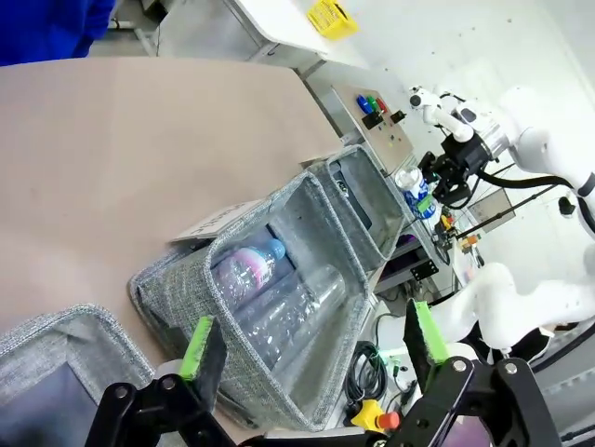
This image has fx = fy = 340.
(1) So which is further, the point at column 482, row 50 or the point at column 267, row 370? Format: JSON
Solution: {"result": "point at column 482, row 50"}
(2) What's the front-to-back distance from the point at column 297, row 88 to the point at column 231, row 15, relative to the camera, in metres? No need to be exact. Format: JSON
Solution: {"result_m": 0.7}
(3) How far from the camera would you say the point at column 528, row 70 is, in metres? No need to be exact. Format: JSON
Solution: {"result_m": 2.3}
(4) In the actual world, the point at column 528, row 70 is how far from the point at column 392, row 91, in metres? No need to be exact. Format: JSON
Solution: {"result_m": 1.4}
